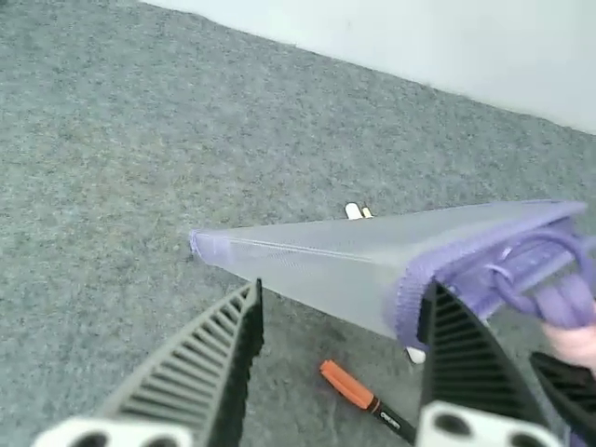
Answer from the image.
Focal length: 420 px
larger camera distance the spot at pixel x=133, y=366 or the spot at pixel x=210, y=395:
The spot at pixel x=133, y=366.
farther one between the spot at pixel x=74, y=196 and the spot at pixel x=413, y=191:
The spot at pixel x=413, y=191.
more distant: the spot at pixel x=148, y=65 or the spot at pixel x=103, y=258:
The spot at pixel x=148, y=65.
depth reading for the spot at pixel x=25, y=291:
28 centimetres.
